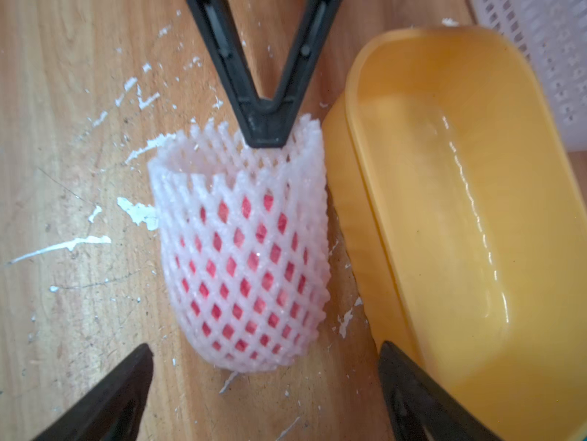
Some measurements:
(1) What's the as-the-crow-flies distance from the spot at pixel (388,250) to the spot at pixel (267,337)? [centimeters]
Solution: about 7.4 cm
(2) what's the real distance the spot at pixel (137,145) to the spot at pixel (39,75)
[centimeters]
Solution: about 7.1 cm
(3) Estimate the distance between the camera and the spot at pixel (352,175). [centimeters]
Solution: about 15.1 cm
(4) From this vantage point, how far off is the spot at pixel (137,145)? [centimeters]
Solution: about 15.4 cm
(5) Find which of the spot at pixel (144,354) and the spot at pixel (141,157) lies farther from the camera.
Solution: the spot at pixel (141,157)
(6) Let me know the depth of the spot at pixel (267,337). [centimeters]
Solution: about 10.5 cm
(7) What's the depth to the spot at pixel (388,250)? [centimeters]
Solution: about 13.4 cm
